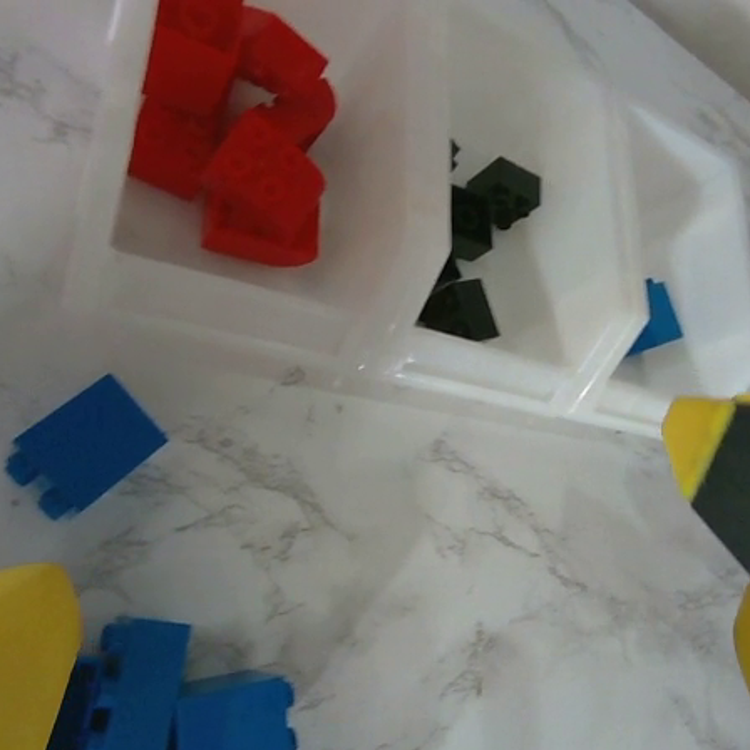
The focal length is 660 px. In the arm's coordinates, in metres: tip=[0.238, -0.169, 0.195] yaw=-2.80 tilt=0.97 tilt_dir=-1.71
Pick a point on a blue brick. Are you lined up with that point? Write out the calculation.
Blue brick: at (143, 648)
Going straight down, the gripper lands at: (129, 598)
Error right in the picture ≈ 0.000 m
Error up in the picture ≈ -0.016 m
Picture right, in the arm's axes = (cos(yaw), sin(yaw)) = (cos(-2.80), sin(-2.80)) = (-0.942, -0.335)
Picture up, in the arm's axes = (-sin(yaw), cos(yaw)) = (0.335, -0.942)
Move = error right × picture right + error up × picture up = 0.000 × (-0.942, -0.335) + (-0.016) × (0.335, -0.942) = (-0.005, 0.015) m
Goal = tip + move = (0.238, -0.169) + (-0.005, 0.015) = (0.233, -0.154) m
Distance to move = √((-0.005)² + 0.015²) = 0.016 m
Lined up (within 0.02 m)? 0.016 < 0.02, so yes
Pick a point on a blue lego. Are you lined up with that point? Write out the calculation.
Blue lego: at (87, 444)
Going straight down, the gripper lands at: (129, 598)
Error right in the picture ≈ -0.026 m
Error up in the picture ≈ 0.050 m
Picture right, in the arm's axes = (cos(yaw), sin(yaw)) = (cos(-2.80), sin(-2.80)) = (-0.942, -0.335)
Picture up, in the arm's axes = (-sin(yaw), cos(yaw)) = (0.335, -0.942)
Move = error right × picture right + error up × picture up = -0.026 × (-0.942, -0.335) + 0.050 × (0.335, -0.942) = (0.041, -0.038) m
Goal = tip + move = (0.238, -0.169) + (0.041, -0.038) = (0.279, -0.207) m
Distance to move = √(0.041² + (-0.038)²) = 0.056 m
Lined up (within 0.02 m)? 0.056 ≥ 0.02, so no
